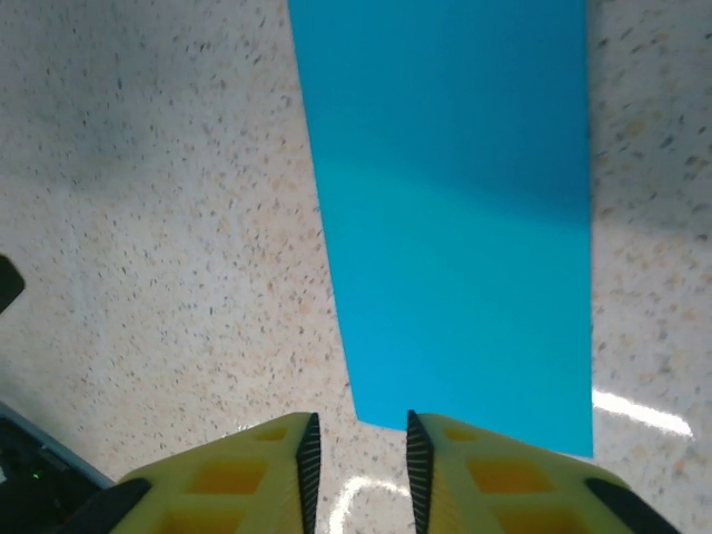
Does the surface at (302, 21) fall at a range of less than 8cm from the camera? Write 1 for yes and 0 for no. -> 0
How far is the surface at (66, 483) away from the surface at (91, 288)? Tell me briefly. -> Around 21.2cm, point to point.
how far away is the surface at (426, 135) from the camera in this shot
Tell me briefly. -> Roughly 15.1cm from the viewpoint.
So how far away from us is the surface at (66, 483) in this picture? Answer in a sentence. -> Its depth is about 37.8cm.
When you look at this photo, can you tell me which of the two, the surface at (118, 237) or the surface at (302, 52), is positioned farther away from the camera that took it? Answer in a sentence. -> I think the surface at (118, 237).
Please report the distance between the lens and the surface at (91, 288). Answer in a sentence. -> Its depth is about 28.6cm.
